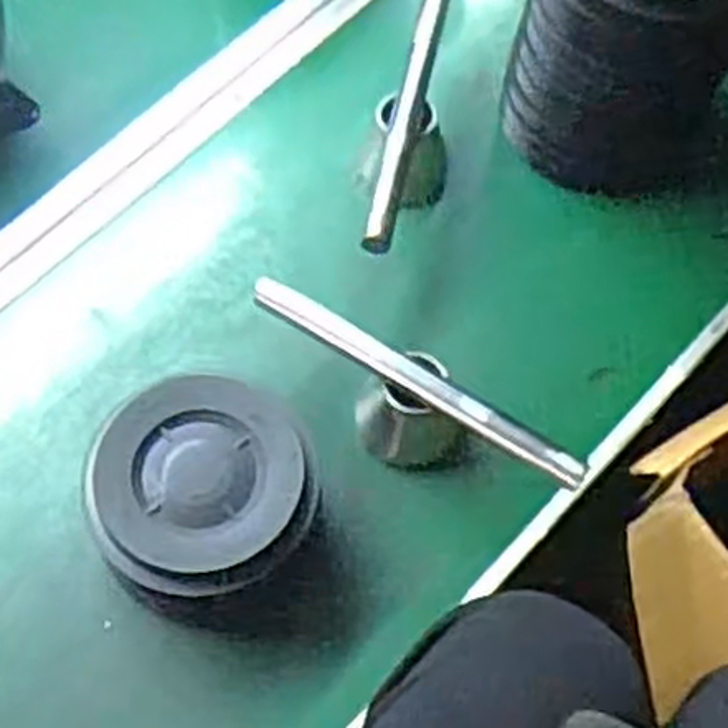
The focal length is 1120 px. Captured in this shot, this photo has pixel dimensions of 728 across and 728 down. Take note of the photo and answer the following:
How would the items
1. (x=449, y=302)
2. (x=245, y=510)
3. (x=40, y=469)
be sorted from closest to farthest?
(x=245, y=510) → (x=40, y=469) → (x=449, y=302)

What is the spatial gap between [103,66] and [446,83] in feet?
0.83

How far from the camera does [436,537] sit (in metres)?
0.66

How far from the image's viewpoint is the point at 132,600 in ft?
2.01

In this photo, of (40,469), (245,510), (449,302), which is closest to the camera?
(245,510)

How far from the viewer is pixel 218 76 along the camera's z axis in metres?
0.77

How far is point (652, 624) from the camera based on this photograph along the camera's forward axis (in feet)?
2.23

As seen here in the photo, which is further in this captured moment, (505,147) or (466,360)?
(505,147)

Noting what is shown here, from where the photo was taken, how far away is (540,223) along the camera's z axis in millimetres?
745

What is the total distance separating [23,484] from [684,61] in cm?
46.5

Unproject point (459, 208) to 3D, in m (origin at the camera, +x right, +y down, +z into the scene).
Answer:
(0.062, -0.102, 0.743)

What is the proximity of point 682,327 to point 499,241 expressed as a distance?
126mm

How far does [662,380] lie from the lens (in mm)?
678

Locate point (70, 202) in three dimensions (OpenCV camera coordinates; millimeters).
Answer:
(-193, -106, 724)

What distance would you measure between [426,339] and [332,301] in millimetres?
63

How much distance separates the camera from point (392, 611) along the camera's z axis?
2.043 feet

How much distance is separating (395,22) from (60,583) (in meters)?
0.45

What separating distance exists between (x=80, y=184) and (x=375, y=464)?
0.27 metres

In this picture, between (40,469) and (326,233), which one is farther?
(326,233)

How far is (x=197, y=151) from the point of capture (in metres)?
0.75

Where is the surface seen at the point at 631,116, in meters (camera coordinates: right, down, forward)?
(0.168, -0.156, 0.720)

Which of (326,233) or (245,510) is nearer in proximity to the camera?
(245,510)

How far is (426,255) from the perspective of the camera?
0.72m
